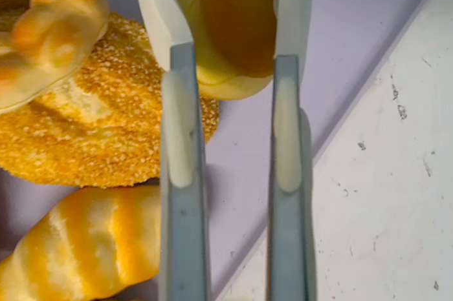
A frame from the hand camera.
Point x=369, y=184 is 0.0 centimeters above the table.
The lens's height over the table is 27.8 centimeters.
